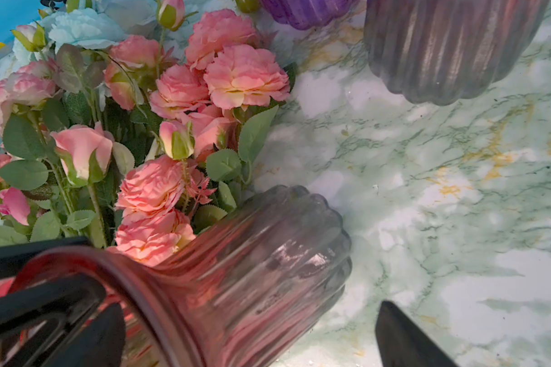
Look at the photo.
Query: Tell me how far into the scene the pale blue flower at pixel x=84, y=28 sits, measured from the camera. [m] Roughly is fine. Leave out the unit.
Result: 0.29
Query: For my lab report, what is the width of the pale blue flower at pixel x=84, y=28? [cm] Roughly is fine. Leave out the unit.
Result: 4
